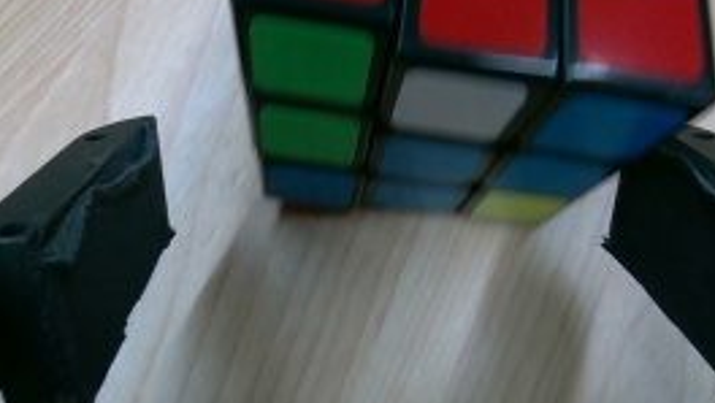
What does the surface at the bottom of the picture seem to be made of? It seems to be made of pale wood, or something with a wood-grain finish.
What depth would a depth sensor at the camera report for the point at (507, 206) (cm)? 10.8
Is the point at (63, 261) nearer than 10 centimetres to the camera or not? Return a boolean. true
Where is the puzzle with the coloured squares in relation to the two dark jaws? It is between the two dark jaws, towards the top of the view.
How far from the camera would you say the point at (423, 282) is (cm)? 11.4
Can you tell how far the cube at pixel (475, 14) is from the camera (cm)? 6.7
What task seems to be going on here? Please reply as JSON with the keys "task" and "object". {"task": "gripping or handling an object with a two-jaw gripper", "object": "puzzle cube"}
